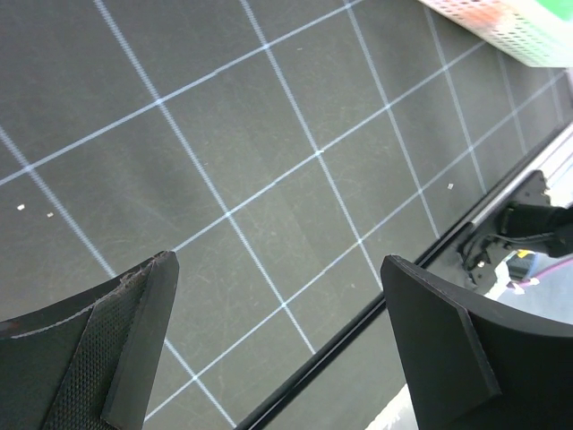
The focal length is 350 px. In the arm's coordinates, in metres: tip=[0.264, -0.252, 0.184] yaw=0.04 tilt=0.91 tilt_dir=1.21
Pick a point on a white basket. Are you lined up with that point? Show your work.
White basket: at (524, 29)
Where the gripper would land, going straight down: (192, 227)
Error right in the picture ≈ 0.332 m
Error up in the picture ≈ 0.202 m
Picture right, in the arm's axes = (cos(yaw), sin(yaw)) = (cos(0.04), sin(0.04)) = (0.999, 0.040)
Picture up, in the arm's axes = (-sin(yaw), cos(yaw)) = (-0.040, 0.999)
Move = error right × picture right + error up × picture up = 0.332 × (0.999, 0.040) + 0.202 × (-0.040, 0.999) = (0.324, 0.215) m
Target = tip + move = (0.264, -0.252) + (0.324, 0.215) = (0.588, -0.037) m
Length of the move = √(0.324² + 0.215²) = 0.389 m
Lined up (within 0.02 m)? 0.389 ≥ 0.02, so no
